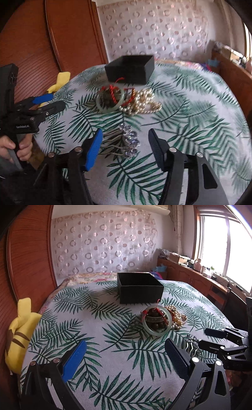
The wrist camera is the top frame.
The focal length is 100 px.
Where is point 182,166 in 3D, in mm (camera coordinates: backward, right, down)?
(-51, 41, 44)

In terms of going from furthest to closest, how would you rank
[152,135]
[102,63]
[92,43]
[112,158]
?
1. [102,63]
2. [92,43]
3. [112,158]
4. [152,135]

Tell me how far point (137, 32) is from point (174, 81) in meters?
2.013

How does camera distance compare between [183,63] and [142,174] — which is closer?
[142,174]

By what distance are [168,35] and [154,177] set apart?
7.114 ft

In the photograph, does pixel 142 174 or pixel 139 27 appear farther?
pixel 139 27

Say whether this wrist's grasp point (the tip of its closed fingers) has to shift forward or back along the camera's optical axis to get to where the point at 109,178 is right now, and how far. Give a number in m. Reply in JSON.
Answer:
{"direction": "back", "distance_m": 0.025}

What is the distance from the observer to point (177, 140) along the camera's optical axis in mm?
128

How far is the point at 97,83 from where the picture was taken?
321mm

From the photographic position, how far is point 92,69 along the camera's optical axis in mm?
473

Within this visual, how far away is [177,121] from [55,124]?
28.4 centimetres

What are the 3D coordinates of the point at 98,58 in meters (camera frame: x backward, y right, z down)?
(-1.237, -0.395, -0.698)

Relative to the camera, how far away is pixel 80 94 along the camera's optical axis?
290 mm

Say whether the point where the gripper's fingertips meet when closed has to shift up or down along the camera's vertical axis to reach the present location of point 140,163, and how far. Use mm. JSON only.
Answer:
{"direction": "down", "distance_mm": 41}

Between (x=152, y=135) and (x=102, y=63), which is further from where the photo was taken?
(x=102, y=63)

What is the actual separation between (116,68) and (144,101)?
135mm

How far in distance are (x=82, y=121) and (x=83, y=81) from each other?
23.0cm

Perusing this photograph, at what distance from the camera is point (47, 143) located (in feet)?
0.519

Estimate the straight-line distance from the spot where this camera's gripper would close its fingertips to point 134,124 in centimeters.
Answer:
4.2

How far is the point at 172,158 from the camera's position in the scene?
2.52 inches

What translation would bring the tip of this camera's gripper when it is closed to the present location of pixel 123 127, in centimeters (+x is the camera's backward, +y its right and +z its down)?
(-3.0, -0.6, -0.1)

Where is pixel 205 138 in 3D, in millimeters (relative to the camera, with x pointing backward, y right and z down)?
(-114, 135, 53)

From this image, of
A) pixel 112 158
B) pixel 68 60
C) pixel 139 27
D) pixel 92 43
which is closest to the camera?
pixel 112 158

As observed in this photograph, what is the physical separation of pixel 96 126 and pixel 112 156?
72 mm

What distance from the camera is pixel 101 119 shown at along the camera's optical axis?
19.1 cm

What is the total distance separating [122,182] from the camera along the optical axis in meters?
0.099

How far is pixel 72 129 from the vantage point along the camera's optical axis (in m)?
0.181
